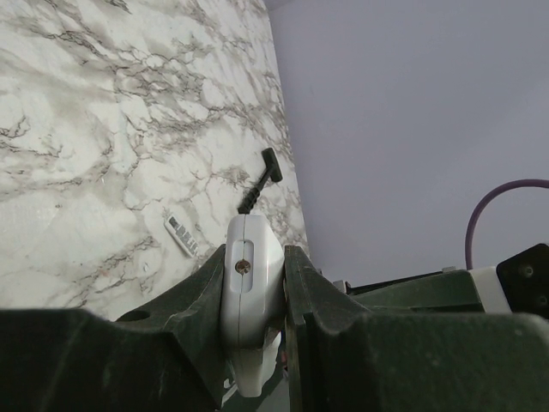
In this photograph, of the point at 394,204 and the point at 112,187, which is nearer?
the point at 112,187

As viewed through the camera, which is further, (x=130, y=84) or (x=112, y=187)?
(x=130, y=84)

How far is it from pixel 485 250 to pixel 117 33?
0.815m

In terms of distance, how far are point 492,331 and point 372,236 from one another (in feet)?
2.788

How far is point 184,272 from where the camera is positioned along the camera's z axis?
393 millimetres

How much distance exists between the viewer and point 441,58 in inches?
31.16

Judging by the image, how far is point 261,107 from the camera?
733mm

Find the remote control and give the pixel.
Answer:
[181,235]

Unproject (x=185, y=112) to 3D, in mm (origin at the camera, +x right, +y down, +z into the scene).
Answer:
(-123, -133, 453)

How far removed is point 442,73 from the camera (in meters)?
0.791

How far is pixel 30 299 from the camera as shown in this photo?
0.759ft

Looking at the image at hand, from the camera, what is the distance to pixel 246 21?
0.742 m

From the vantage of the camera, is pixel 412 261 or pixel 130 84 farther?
pixel 412 261

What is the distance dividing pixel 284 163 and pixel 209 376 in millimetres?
748

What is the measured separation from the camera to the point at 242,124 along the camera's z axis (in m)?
0.623

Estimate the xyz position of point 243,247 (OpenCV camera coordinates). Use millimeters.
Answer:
(-11, 13, 113)

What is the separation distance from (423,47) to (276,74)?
0.366 metres

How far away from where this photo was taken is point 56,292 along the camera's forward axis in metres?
0.249
